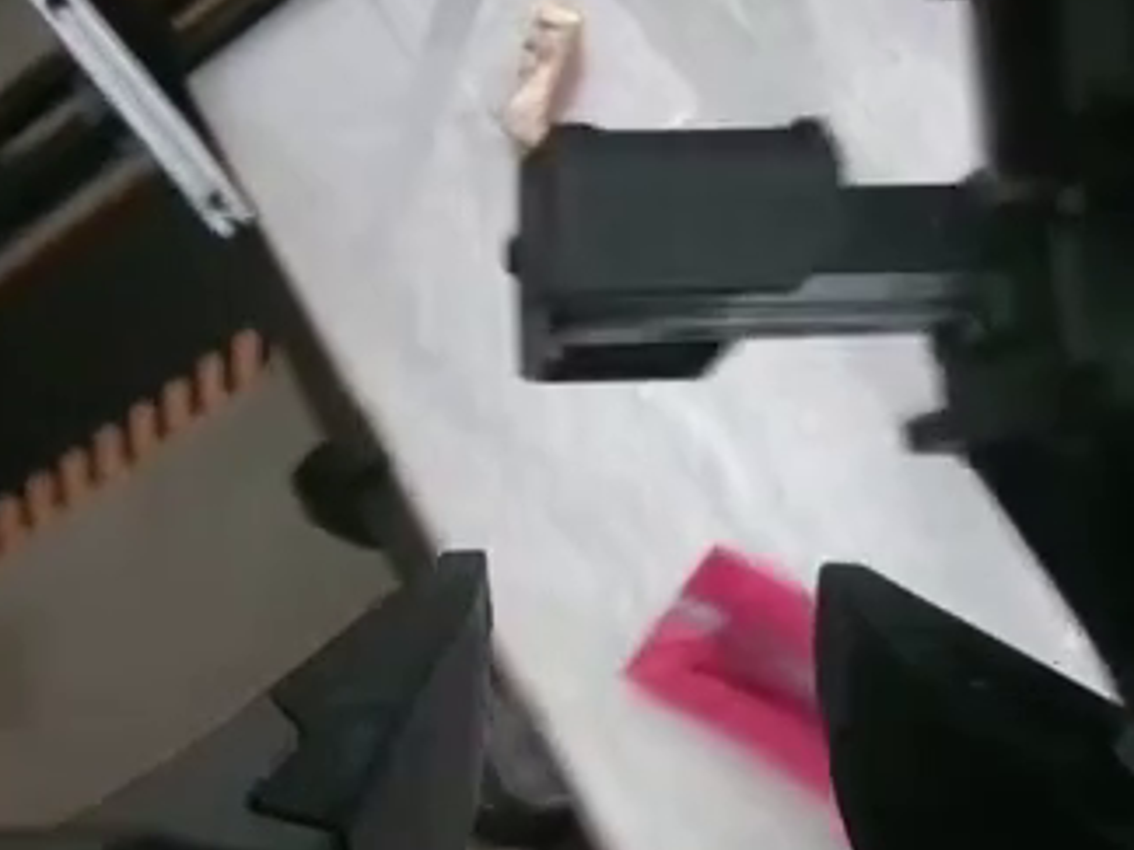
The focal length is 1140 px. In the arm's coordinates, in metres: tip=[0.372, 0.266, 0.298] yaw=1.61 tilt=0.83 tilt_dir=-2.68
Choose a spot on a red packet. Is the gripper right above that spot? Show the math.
Red packet: pixel (726, 659)
Where the gripper would land: (966, 777)
Gap right in the picture ≈ -0.074 m
Gap up in the picture ≈ 0.041 m
Picture right, in the arm's axes = (cos(yaw), sin(yaw)) = (cos(1.61), sin(1.61)) = (-0.039, 0.999)
Picture up, in the arm's axes = (-sin(yaw), cos(yaw)) = (-0.999, -0.039)
Move = gap right * picture right + gap up * picture up = -0.074 * (-0.039, 0.999) + 0.041 * (-0.999, -0.039) = (-0.038, -0.076) m
Goal = tip + move = (0.372, 0.266) + (-0.038, -0.076) = (0.334, 0.190) m
Length of the move = sqrt((-0.038)^2 + (-0.076)^2) = 0.085 m
Lined up (within 0.02 m)? 0.085 >= 0.02, so no
